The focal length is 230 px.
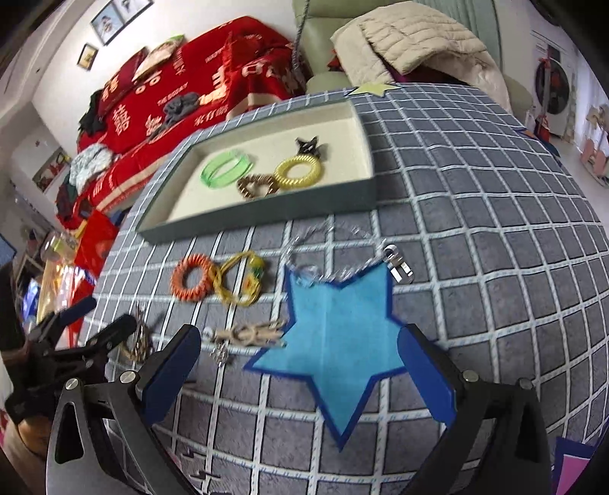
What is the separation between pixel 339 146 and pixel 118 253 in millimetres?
384

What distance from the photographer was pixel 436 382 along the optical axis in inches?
2.59

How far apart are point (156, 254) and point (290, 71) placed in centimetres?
113.3

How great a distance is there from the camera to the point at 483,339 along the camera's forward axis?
11.3 cm

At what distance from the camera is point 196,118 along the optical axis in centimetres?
98.2

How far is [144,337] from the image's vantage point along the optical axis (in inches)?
7.57

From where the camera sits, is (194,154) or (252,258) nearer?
(252,258)

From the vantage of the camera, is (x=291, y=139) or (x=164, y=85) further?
(x=164, y=85)

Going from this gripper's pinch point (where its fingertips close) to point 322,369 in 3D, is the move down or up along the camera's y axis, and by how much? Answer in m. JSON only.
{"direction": "down", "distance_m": 0.034}

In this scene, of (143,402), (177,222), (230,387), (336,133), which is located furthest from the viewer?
(336,133)

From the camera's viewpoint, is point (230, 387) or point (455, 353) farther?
point (230, 387)

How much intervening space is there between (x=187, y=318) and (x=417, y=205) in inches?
9.17

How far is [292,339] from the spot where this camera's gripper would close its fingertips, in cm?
3.5

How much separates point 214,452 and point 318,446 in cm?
7.9

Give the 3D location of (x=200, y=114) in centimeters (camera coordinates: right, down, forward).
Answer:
(-51.4, -76.6, 98.5)

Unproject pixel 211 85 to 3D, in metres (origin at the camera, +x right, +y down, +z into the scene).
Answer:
(-0.590, -1.184, 1.186)

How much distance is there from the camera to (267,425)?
0.13 metres

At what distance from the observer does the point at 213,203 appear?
0.908 ft

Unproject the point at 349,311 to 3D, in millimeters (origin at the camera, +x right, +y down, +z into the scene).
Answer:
(35, 35, 157)

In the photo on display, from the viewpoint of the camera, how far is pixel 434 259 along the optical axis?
15.6cm

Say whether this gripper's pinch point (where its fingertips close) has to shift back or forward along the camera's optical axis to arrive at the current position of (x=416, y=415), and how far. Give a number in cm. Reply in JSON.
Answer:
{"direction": "back", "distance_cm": 2.5}

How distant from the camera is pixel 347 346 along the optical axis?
14.4 cm

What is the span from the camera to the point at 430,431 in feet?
0.31

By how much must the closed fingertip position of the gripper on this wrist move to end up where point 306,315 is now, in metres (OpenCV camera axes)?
(0.005, 0.003, 0.036)

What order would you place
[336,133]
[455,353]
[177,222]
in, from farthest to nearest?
[336,133]
[177,222]
[455,353]

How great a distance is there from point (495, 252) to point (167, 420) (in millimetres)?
307

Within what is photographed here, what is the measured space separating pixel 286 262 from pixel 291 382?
0.316 feet
